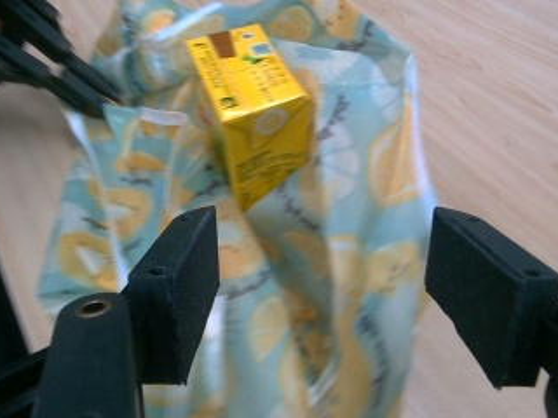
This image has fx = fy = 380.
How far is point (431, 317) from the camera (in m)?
0.217
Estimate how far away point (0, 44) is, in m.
0.232
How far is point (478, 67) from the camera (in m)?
0.352
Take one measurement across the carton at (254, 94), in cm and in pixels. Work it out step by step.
Physical span: about 7.9 cm
Opposite edges: (233, 29), (282, 179)
Span in the image = sqrt((282 - 233)^2 + (179 - 29)^2) = 158 px
